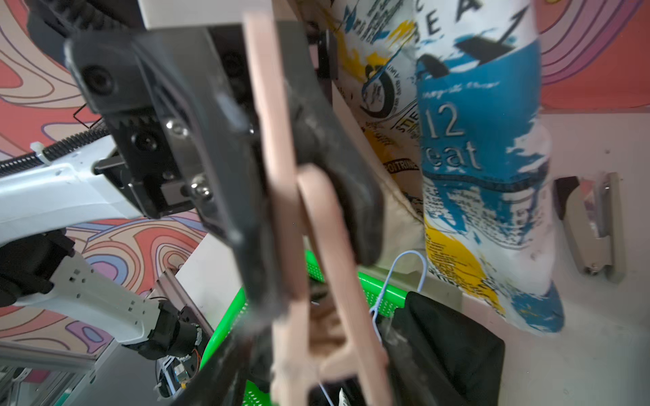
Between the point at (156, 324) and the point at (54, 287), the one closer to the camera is the point at (54, 287).
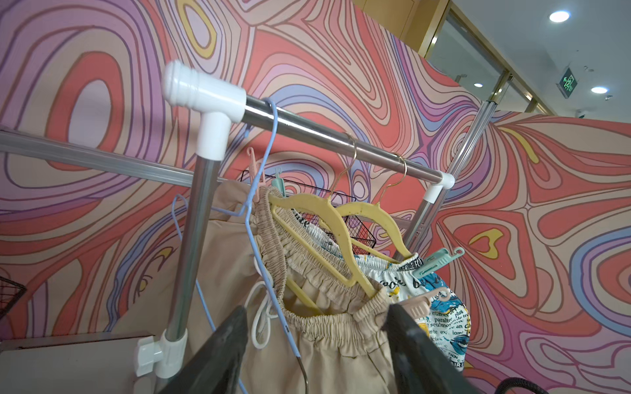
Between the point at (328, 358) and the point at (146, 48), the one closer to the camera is the point at (328, 358).
